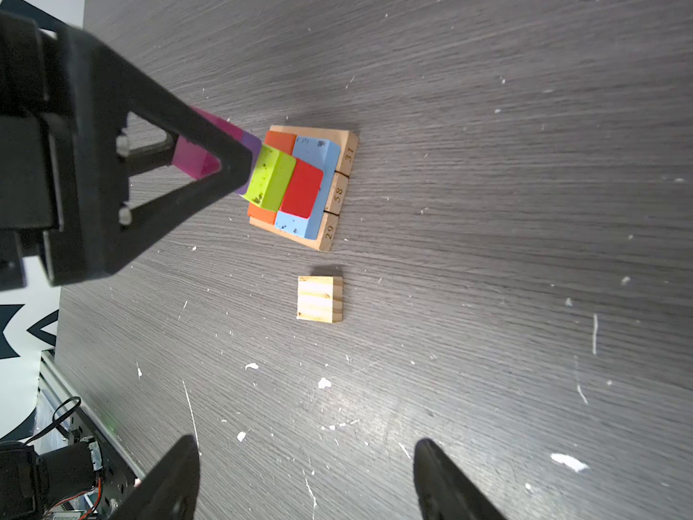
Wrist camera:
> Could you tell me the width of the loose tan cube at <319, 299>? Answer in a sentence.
For the loose tan cube at <319, 299>, the width is 33 mm.
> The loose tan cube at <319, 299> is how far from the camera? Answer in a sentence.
In camera coordinates, the loose tan cube at <319, 299> has a depth of 216 mm.
